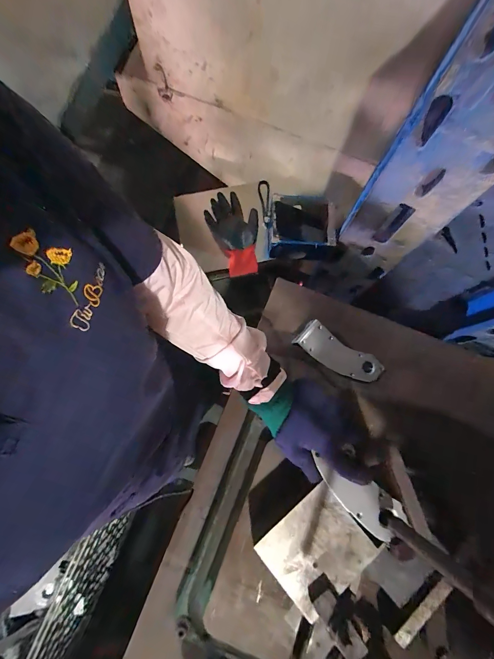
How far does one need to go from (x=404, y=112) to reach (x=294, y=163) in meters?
0.293

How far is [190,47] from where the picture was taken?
61.9 cm

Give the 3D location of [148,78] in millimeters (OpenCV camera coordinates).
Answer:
(-227, -576, 703)

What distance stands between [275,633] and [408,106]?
2.928 ft

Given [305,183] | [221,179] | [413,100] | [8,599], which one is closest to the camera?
[8,599]

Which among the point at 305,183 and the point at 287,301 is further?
the point at 305,183

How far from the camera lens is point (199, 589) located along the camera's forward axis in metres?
0.484

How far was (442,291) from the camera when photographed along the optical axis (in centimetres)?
86.3

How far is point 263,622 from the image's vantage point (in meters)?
0.465

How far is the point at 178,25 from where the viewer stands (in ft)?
1.947

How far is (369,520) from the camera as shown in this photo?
0.420 meters

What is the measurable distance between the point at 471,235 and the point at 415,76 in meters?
0.353

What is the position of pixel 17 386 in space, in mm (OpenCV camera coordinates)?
(-138, 34, 184)

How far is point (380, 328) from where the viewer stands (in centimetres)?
62.4

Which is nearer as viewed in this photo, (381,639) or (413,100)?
(381,639)

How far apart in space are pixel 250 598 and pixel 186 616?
0.106 m

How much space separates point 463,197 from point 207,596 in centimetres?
73.0

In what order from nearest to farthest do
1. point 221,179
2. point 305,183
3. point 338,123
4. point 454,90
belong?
point 454,90, point 338,123, point 305,183, point 221,179

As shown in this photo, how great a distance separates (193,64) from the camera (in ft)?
2.088

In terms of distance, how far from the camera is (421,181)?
0.496m

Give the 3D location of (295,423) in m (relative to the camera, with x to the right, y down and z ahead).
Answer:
(0.068, 0.132, 0.430)

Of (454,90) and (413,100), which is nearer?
(454,90)

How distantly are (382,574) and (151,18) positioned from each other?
1.037 metres
